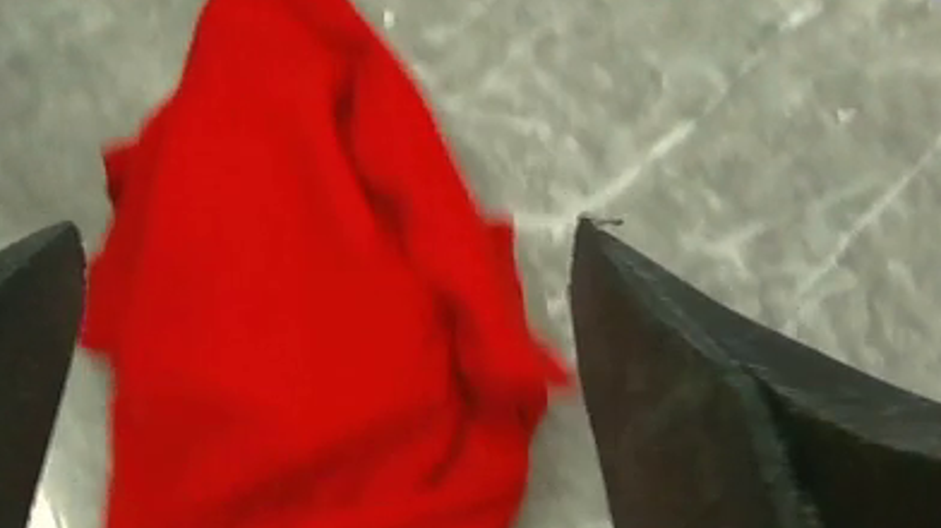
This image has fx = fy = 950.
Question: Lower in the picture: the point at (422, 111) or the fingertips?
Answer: the fingertips

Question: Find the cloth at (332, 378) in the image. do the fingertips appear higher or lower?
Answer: higher

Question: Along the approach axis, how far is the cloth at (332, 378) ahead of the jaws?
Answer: 9.1 cm

